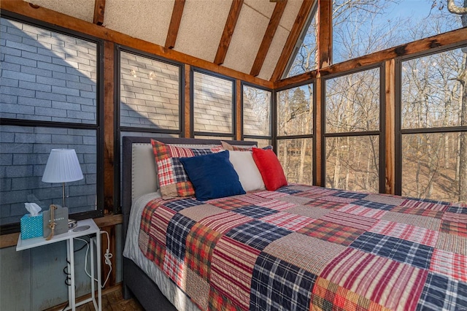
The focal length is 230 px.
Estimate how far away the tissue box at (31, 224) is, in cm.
154.4
